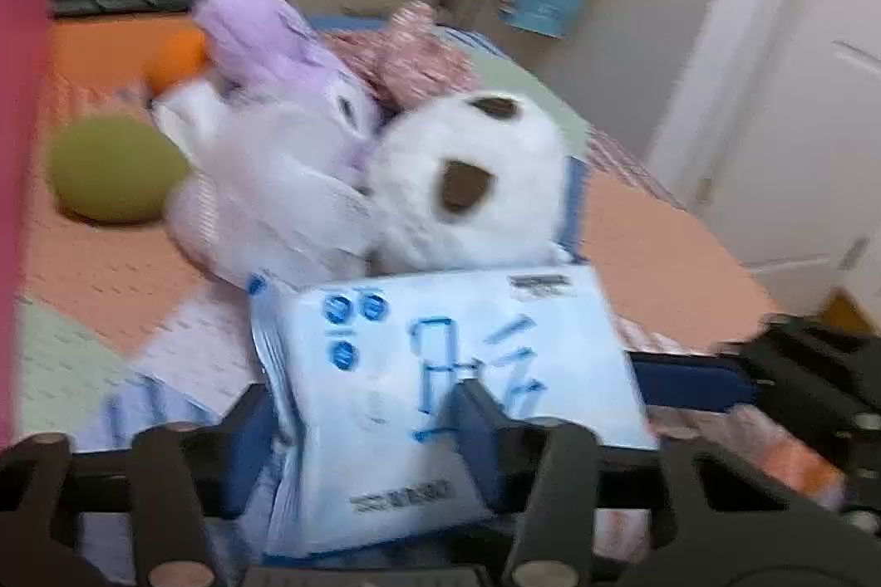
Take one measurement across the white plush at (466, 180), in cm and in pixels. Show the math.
Physical span ~ 6.9 cm
Endpoints: (368, 185), (566, 175)
Apparent span = sqrt((566 - 368)**2 + (185 - 175)**2) = 198 px
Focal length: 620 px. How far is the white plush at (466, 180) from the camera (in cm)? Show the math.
Distance from the camera = focal length * physical span / apparent span = 620 * 6.9 / 198 = 21.6 cm
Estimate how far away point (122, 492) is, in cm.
8.7
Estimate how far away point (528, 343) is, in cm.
17.5
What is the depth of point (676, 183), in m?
0.861
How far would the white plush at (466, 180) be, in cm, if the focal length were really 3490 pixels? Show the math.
Distance from the camera = focal length * physical span / apparent span = 3490 * 6.9 / 198 = 121.6 cm
